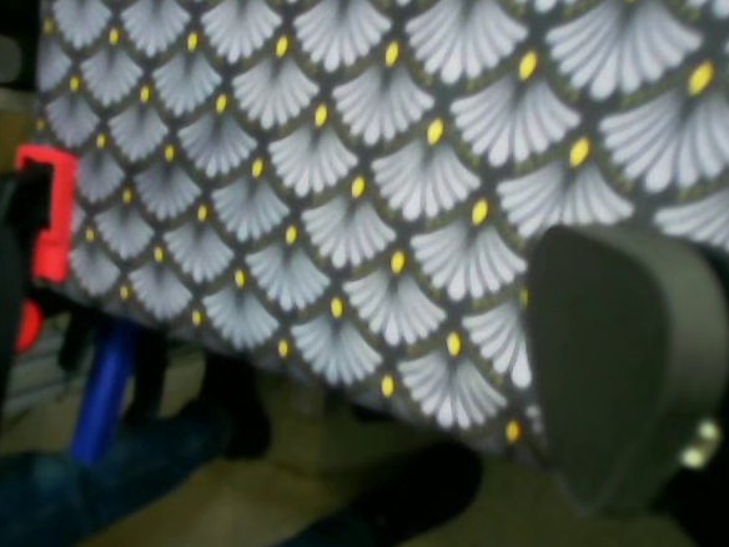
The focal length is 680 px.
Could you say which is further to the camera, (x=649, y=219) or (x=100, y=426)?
(x=100, y=426)

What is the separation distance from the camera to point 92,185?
10.50 inches

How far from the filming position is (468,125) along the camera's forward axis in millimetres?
193

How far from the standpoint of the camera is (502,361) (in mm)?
196

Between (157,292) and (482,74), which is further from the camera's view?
(157,292)

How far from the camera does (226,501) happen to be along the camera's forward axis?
127.3cm

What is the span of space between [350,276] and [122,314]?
108 mm

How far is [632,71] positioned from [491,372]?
0.085 meters

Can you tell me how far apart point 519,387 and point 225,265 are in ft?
0.356

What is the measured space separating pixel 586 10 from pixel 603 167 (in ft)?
0.127

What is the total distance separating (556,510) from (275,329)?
89.0cm

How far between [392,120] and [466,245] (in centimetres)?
4.3

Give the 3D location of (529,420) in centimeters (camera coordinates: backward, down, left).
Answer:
(-19.3, 4.1, -4.5)

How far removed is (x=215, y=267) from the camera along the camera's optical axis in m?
0.241

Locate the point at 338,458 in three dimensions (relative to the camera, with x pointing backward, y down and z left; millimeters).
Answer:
(-1144, 316, 46)

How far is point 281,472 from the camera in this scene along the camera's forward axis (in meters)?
1.205

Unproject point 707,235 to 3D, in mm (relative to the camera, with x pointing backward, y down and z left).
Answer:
(-171, -9, -79)

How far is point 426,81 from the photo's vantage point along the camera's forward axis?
197 millimetres

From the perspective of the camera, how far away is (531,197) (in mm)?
188

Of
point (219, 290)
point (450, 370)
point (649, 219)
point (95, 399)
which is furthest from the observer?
point (95, 399)

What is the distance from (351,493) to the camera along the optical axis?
113.9cm

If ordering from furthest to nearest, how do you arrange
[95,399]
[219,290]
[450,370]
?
[95,399]
[219,290]
[450,370]

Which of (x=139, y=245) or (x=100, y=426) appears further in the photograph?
(x=100, y=426)
